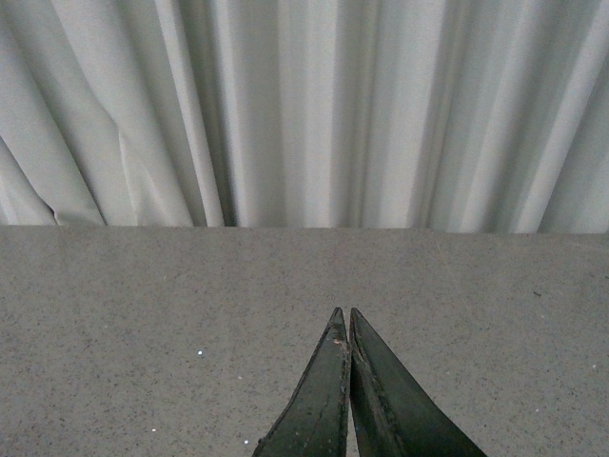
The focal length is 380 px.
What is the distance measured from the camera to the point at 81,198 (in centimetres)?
64.1

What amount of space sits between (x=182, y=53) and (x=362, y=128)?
287 millimetres

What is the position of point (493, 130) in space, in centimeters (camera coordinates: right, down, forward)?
(28.2, -15.3, 56.3)

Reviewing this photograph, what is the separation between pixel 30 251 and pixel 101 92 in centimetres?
28.9

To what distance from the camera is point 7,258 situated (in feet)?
1.943

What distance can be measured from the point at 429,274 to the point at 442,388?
19.9cm

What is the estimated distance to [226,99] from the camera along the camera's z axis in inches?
21.79

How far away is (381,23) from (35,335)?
0.605m

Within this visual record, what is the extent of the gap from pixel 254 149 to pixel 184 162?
12.0cm

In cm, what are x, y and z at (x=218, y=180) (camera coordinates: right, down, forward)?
(-15.3, -9.3, 66.9)

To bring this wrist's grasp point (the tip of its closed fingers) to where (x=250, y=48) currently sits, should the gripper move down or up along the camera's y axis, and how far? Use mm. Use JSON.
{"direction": "up", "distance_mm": 281}

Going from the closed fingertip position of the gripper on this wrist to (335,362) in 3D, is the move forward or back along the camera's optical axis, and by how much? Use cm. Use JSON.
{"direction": "back", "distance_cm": 2.4}

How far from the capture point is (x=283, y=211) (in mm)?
708

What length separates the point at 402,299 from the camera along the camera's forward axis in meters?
0.510

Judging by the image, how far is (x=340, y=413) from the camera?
0.212 ft

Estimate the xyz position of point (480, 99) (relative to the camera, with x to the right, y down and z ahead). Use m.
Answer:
(0.261, -0.199, 0.561)

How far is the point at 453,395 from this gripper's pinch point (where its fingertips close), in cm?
35.0

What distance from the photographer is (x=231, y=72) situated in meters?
0.529

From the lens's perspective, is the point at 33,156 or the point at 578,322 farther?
the point at 33,156

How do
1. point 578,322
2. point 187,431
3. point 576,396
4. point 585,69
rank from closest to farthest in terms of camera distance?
point 187,431 → point 576,396 → point 578,322 → point 585,69

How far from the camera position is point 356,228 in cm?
67.3

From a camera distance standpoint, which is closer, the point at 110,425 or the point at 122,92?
the point at 110,425

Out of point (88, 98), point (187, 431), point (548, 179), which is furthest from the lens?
point (548, 179)

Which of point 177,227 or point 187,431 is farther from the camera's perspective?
point 177,227

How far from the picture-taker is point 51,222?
26.63 inches

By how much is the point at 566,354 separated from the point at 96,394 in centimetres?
51.7

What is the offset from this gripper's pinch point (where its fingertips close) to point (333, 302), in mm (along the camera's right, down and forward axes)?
(30, 70, 406)
